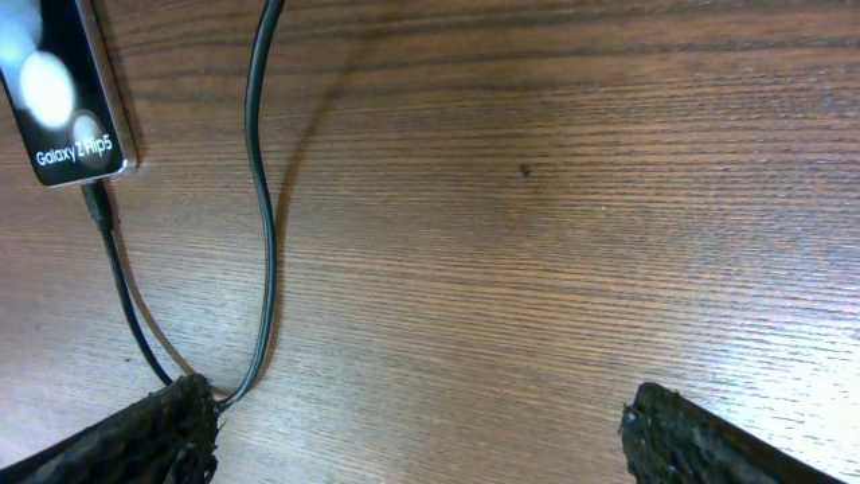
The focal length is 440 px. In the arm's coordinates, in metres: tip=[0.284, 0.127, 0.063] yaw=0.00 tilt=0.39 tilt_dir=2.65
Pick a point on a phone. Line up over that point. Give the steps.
Phone: at (55, 66)
Going straight down, the gripper lands at: (494, 290)
Gap right in the image ≈ -0.210 m
Gap up in the image ≈ 0.085 m
Image right, in the arm's axes = (cos(yaw), sin(yaw)) = (cos(0.00), sin(0.00)) = (1.000, 0.000)
Image up, in the arm's axes = (-sin(yaw), cos(yaw)) = (0.000, 1.000)
Move = gap right × image right + gap up × image up = -0.210 × (1.000, 0.000) + 0.085 × (0.000, 1.000) = (-0.210, 0.085) m
Target = tip + move = (0.284, 0.127) + (-0.210, 0.085) = (0.074, 0.212) m
Length of the move = √((-0.210)² + 0.085²) = 0.227 m
Already lined up (within 0.02 m)? 0.227 ≥ 0.02, so no
